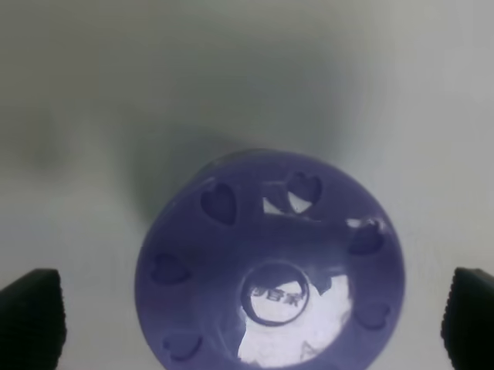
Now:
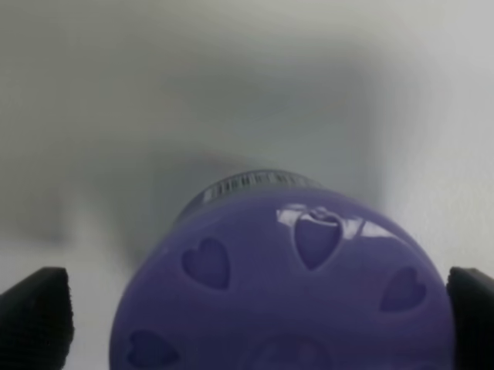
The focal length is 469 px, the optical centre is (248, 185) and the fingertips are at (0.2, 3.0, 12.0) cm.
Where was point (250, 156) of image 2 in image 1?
[252, 139]
